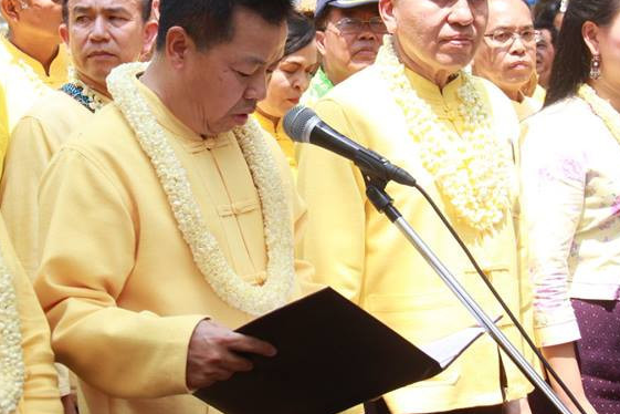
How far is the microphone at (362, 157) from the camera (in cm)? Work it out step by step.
Edge pixels: (294, 107), (416, 186)
Physical span across the view ≈ 34.0 cm
Apparent span = √((416 − 294)² + (186 − 107)²) = 145 px
Focal length ≈ 1130 px
Distance = focal length × physical span / apparent span = 1130 × 34.0 / 145 = 265.0 cm
